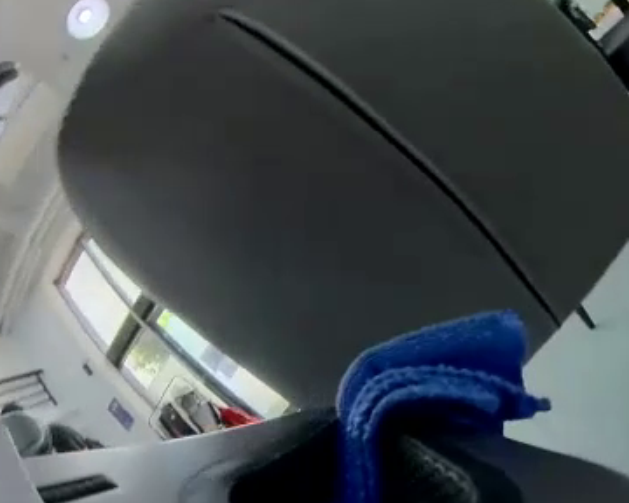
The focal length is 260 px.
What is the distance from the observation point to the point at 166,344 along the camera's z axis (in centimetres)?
361.9

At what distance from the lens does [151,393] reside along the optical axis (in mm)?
3549

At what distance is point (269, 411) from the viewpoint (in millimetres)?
3379

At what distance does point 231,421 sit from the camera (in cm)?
284.5

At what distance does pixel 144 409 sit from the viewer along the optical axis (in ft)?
10.87

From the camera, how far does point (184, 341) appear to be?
11.909ft
